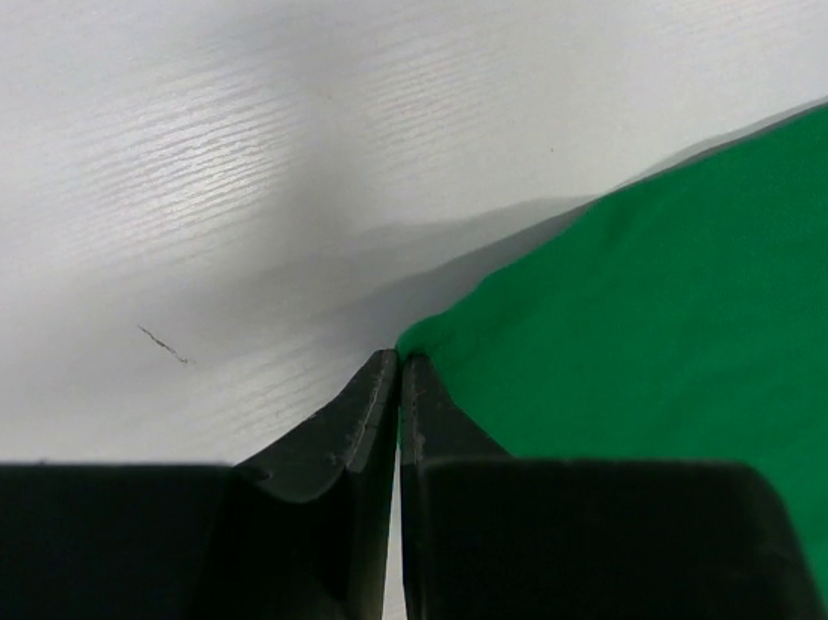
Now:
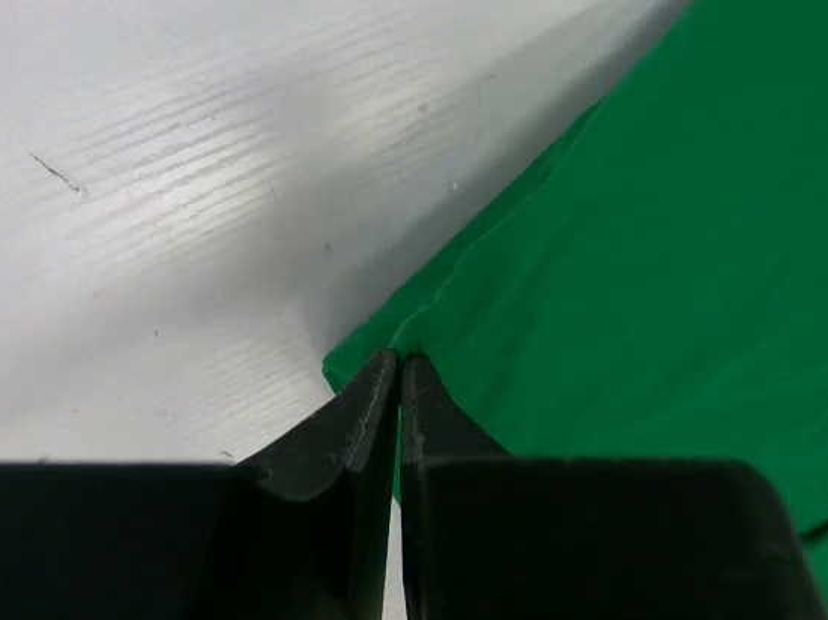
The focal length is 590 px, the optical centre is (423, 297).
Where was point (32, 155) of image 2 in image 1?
[139, 327]
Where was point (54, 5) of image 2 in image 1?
[174, 173]
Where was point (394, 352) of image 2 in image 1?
on the gripper
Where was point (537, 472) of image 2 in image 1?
on the gripper
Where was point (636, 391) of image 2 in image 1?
hidden
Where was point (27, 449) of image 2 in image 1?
hidden
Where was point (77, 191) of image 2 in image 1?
[184, 363]
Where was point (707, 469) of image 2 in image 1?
on the gripper
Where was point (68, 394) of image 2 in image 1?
hidden
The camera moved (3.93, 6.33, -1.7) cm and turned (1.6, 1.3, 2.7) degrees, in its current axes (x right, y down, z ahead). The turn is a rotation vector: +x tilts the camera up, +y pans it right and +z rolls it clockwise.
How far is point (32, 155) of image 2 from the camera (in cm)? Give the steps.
In image 1: (139, 327)
Lens distortion: small
With the camera's turn undone = (139, 327) rotated by (-1.6, -1.3, -2.7) degrees = (124, 358)
Parallax in y = 358 - 155 = 203 px
Pixels from centre = 358 - 297 = 61 px
Depth = (focal length * move down - pixels from centre * move ahead) / parallax = (590 * 6.33 - 61 * (-1.7)) / 203 = (3734.7 - (-103.7)) / 203 = 3838.4 / 203 = 18.9 cm
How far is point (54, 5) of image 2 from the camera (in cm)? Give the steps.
In image 1: (174, 173)
Lens distortion: small
With the camera's turn undone = (174, 173) rotated by (-1.6, -1.3, -2.7) degrees = (154, 201)
Parallax in y = 201 - 5 = 196 px
Pixels from centre = 201 - 297 = -96 px
Depth = (focal length * move down - pixels from centre * move ahead) / parallax = (590 * 6.33 - (-96) * (-1.7)) / 196 = (3734.7 - 163.2) / 196 = 3571.5 / 196 = 18.2 cm
